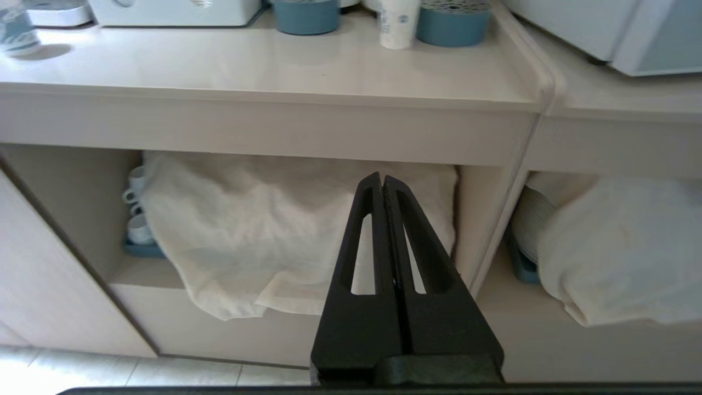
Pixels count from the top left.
1. Who is nearer to the camera, the spot at (460, 72) or the spot at (556, 92)?
a. the spot at (556, 92) b. the spot at (460, 72)
a
2. What's the 3D distance the spot at (610, 63) to the mini fridge at pixel (575, 21)?
a. 622 mm b. 88 mm c. 168 mm d. 324 mm
b
3. camera to the mini fridge at pixel (575, 21) distance pls
a. 534 mm b. 819 mm
a
4. closer to camera: the spot at (292, 373) or the white cup at pixel (397, 21)?
a. the white cup at pixel (397, 21) b. the spot at (292, 373)
a
